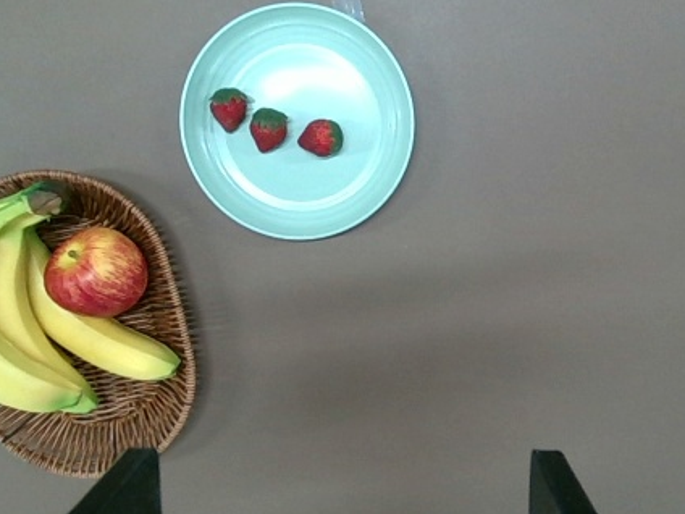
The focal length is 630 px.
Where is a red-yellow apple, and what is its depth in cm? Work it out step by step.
Position in the image: (96, 275)
Edges: (54, 251), (140, 294)
Apparent size = √((140 - 54)² + (294 - 251)²) = 96 px
Physical size ≈ 7.7 cm
Depth = focal length · physical size / apparent size = 630 · 7.7 / 96 = 50.5 cm
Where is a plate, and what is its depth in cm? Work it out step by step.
Position in the image: (307, 62)
Edges: (297, 4), (297, 240)
Apparent size = 240 - 4 = 236 px
Physical size ≈ 19.9 cm
Depth = focal length · physical size / apparent size = 630 · 19.9 / 236 = 53.1 cm
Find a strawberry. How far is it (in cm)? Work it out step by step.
Position in the image: (322, 138)
Edges: (305, 128), (341, 146)
Apparent size = √((341 - 305)² + (146 - 128)²) = 40 px
Physical size ≈ 3.4 cm
Depth = focal length · physical size / apparent size = 630 · 3.4 / 40 = 53.5 cm
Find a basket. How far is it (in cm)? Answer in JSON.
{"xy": [139, 414], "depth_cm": 57.4}
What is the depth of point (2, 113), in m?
0.552
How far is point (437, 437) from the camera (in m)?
0.593
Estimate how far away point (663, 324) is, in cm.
57.8
